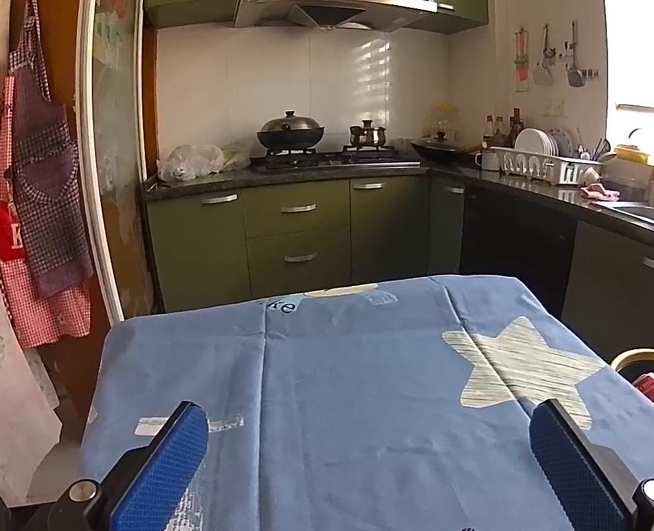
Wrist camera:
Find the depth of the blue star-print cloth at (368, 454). Close to 31.9 cm.
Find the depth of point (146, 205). Close to 149.6 cm.
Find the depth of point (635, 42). Close to 107.5 cm.
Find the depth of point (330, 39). Close to 196.6 cm.
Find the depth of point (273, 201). Close to 164.0 cm.
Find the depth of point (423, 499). Close to 26.6 cm.
